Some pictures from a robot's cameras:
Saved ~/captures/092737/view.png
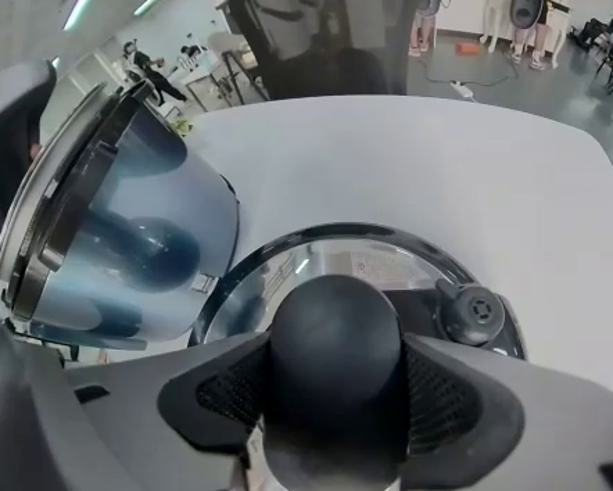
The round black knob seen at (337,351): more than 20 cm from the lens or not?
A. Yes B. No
B
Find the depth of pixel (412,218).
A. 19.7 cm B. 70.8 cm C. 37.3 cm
A
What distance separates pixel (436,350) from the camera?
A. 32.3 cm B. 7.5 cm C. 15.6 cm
B
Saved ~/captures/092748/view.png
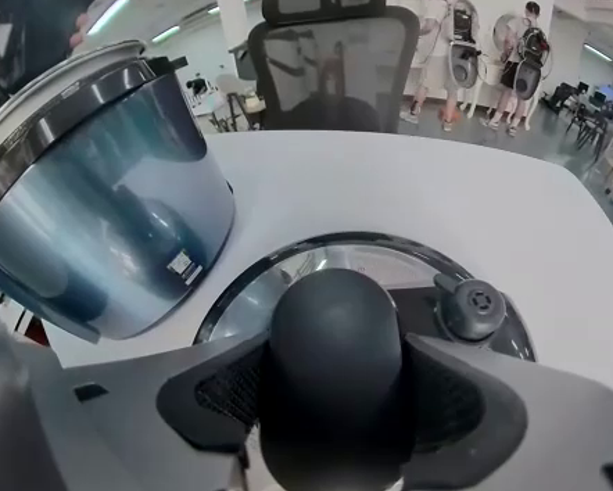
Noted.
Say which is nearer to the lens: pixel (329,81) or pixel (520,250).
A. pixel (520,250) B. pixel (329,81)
A
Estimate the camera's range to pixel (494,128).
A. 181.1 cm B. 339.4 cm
A
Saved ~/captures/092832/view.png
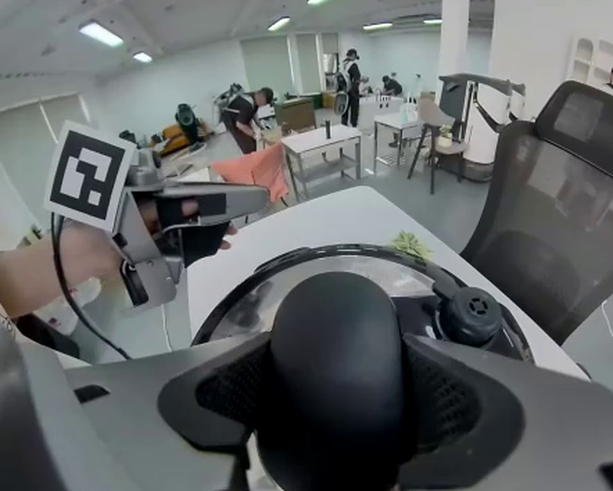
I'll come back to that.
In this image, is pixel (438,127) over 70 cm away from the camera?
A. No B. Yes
B
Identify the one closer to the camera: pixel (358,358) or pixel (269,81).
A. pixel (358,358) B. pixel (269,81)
A
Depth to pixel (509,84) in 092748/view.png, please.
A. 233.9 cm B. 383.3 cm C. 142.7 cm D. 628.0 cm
C
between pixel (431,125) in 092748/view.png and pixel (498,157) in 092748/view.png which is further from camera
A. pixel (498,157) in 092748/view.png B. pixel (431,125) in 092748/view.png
B
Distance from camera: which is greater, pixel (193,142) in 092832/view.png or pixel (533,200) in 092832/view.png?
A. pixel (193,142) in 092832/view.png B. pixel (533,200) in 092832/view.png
A
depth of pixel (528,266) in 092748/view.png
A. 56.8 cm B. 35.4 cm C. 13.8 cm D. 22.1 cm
C
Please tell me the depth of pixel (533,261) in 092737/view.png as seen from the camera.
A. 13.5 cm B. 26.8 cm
A
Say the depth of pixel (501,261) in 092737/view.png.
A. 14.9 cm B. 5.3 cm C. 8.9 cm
A
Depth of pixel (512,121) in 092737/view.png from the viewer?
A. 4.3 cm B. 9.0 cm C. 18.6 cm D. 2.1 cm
C
